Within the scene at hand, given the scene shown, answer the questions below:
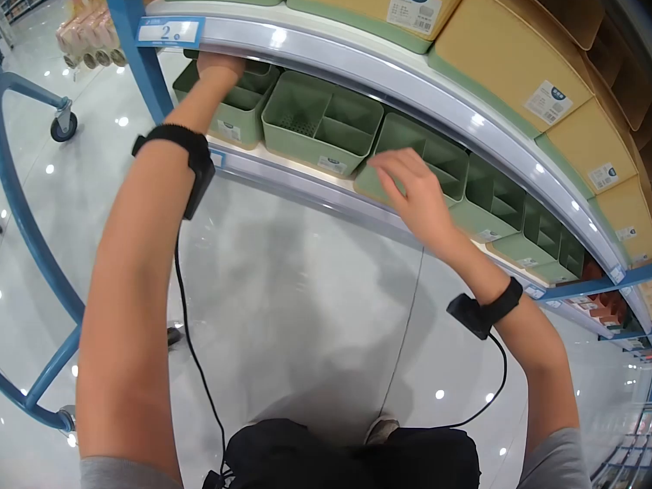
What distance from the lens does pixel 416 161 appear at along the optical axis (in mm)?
281

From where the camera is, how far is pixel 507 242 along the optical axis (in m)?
0.463

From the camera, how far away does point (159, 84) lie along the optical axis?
0.277 m

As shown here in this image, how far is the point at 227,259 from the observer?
51.7cm

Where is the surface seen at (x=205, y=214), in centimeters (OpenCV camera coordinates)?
(-25.6, -6.4, 52.9)

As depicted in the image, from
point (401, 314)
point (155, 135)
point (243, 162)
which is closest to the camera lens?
point (155, 135)

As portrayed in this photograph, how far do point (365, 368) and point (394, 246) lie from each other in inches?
11.00

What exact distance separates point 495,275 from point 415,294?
34.0 centimetres

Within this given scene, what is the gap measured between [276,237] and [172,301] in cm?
25.8

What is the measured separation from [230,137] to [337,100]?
19.0 cm

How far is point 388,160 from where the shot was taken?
290 millimetres

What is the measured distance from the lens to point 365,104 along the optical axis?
0.370 m

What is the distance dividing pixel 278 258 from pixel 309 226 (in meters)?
0.096

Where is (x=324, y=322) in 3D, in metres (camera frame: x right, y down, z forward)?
(-0.002, 0.159, 0.531)

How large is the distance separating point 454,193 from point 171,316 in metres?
0.563

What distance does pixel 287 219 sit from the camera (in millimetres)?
570

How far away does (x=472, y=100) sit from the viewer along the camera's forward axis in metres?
0.206

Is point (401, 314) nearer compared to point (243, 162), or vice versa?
point (243, 162)

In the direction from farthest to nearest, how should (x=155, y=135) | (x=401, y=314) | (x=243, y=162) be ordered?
(x=401, y=314) → (x=243, y=162) → (x=155, y=135)

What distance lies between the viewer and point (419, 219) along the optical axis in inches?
10.74

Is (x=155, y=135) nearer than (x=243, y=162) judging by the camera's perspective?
Yes

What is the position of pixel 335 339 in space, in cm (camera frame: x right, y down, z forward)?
(2.0, 19.3, 52.3)
